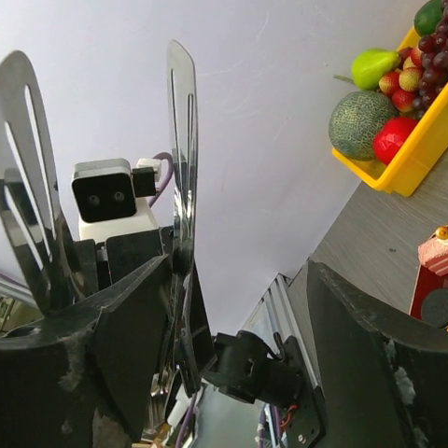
Question: Does aligning the hand with the pink pastry at (446, 256) involve moving right? Reply YES or NO.
Answer: YES

Question: Which way should I jog the tool to line it up with the black round pastry at (441, 307), left or right?
Answer: right

Question: The black round pastry at (441, 307) — how far ahead of the fingertips along the approach axis? (Unit: inches) Number only.
Answer: 4

Question: Would the hand remain short of the pink pastry at (446, 256) following a 7 inches forward move along its axis? Reply YES or NO.
Answer: NO

